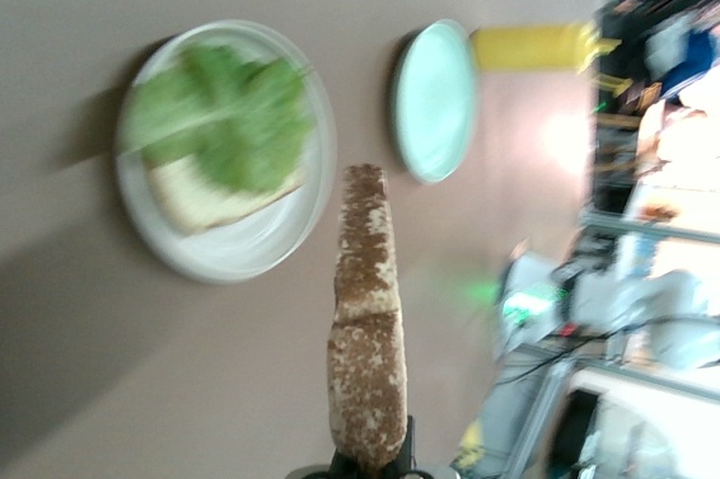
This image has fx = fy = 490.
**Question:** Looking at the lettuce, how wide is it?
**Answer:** About 0.103 metres

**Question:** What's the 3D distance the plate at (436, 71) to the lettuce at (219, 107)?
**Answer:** About 0.387 metres

